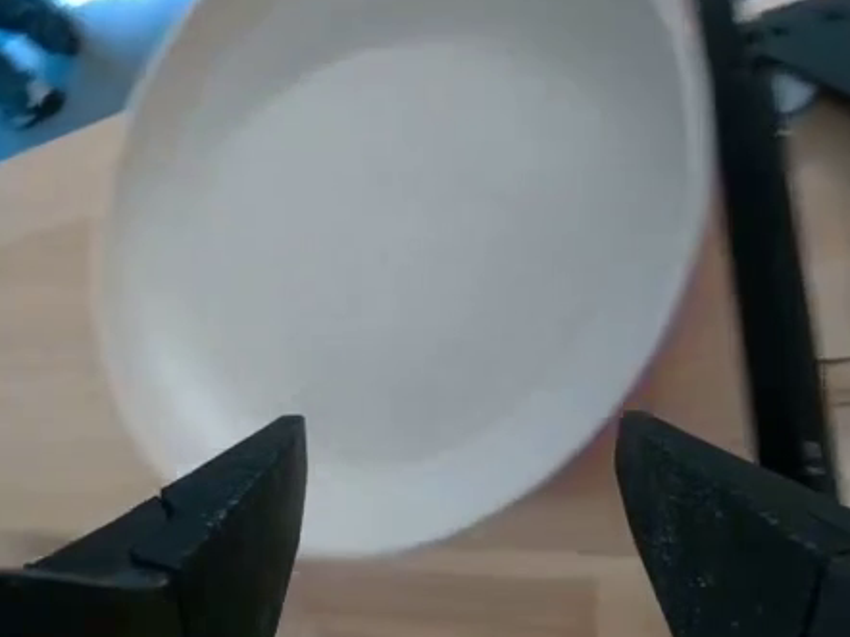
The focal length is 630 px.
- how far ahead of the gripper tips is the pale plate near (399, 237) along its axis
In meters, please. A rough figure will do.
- 0.12 meters
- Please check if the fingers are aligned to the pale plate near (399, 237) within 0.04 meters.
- yes
